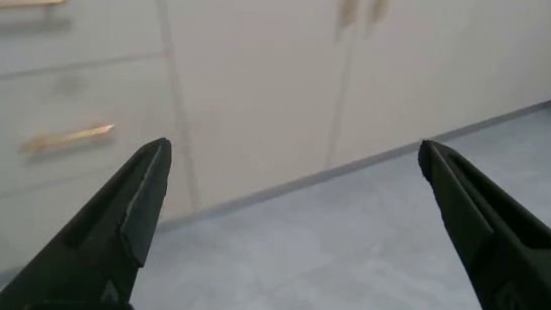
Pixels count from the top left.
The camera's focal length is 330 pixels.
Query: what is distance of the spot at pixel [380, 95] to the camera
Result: 1.009 metres
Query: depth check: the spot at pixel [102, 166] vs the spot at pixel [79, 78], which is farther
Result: the spot at pixel [102, 166]
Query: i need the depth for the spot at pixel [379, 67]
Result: 0.925 metres
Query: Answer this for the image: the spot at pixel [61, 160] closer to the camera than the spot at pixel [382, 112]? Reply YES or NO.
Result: YES
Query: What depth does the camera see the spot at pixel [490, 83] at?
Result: 1.260 metres
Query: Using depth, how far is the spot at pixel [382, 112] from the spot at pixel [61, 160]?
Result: 0.900 metres
